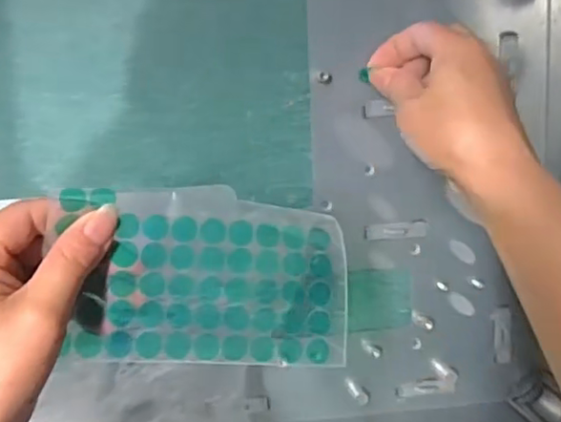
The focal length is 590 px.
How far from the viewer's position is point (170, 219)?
265mm

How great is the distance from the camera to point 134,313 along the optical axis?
0.849ft

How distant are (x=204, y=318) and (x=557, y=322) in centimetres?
15.3

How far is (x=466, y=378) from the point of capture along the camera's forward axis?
17.18 inches

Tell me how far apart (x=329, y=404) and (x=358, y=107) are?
200mm

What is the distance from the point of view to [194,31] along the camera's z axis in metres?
0.351

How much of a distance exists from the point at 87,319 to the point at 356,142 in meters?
0.202

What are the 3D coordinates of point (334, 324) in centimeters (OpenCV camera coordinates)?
(2.3, 5.2, 28.6)

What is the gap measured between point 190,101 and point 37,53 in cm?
9.7

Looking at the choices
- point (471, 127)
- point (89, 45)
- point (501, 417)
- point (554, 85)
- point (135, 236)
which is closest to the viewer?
point (135, 236)

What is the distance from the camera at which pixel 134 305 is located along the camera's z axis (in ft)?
0.851

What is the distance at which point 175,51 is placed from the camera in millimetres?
352

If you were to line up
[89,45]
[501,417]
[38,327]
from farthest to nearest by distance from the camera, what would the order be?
[501,417] > [89,45] > [38,327]

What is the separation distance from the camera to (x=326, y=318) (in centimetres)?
28.4

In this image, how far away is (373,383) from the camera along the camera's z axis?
0.424m

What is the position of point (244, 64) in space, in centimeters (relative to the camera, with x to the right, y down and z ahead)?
(-2.3, -9.1, 36.0)

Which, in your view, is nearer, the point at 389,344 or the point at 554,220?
the point at 554,220

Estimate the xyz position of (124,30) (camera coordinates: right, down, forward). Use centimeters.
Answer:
(-9.5, -11.0, 34.3)

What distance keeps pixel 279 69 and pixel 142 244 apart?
15.7 centimetres

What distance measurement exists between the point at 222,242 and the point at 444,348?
220mm

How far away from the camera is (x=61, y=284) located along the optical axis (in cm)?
22.9

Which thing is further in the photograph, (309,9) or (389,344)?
(389,344)
